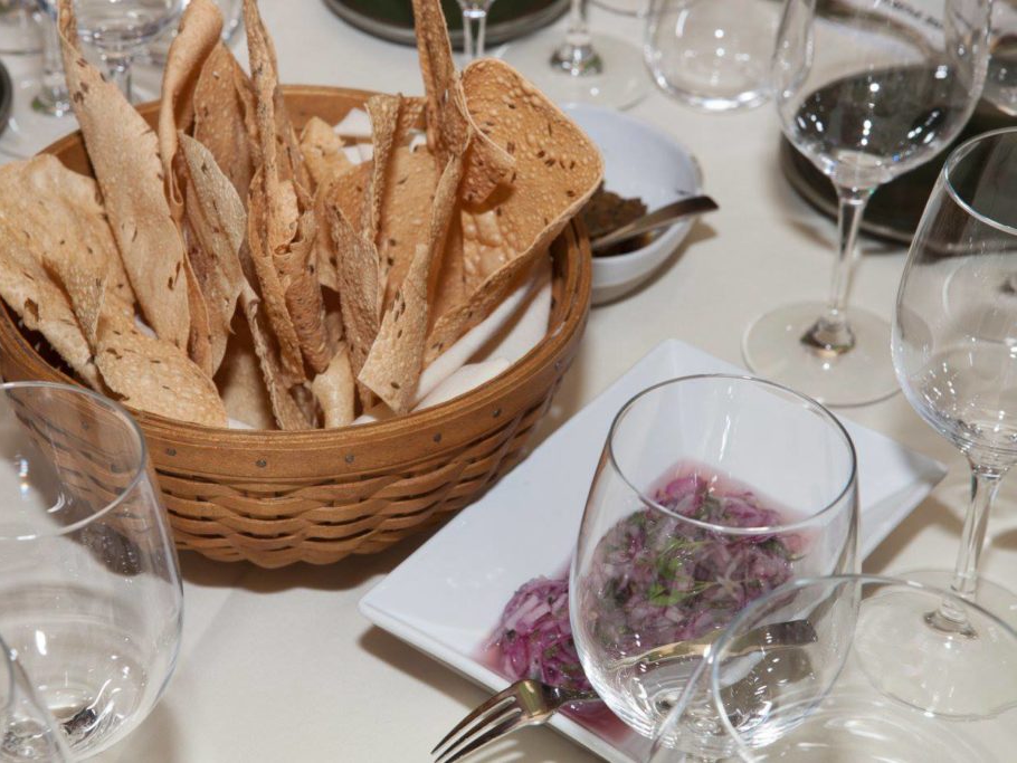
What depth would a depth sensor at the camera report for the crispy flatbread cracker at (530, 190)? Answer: 89.5 cm
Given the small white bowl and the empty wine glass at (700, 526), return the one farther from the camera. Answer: the small white bowl
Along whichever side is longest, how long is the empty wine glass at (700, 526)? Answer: 11.8 cm
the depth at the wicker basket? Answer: 79.9 cm
